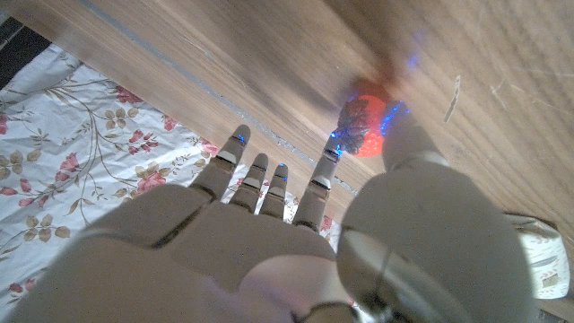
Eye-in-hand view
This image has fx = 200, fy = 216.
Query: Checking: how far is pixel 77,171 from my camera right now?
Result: 400 mm
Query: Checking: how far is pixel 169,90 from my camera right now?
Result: 323 mm
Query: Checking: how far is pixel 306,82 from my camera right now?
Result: 170 mm
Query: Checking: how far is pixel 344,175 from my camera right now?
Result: 292 mm
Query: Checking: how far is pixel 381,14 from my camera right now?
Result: 104 mm
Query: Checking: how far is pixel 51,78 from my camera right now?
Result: 402 mm
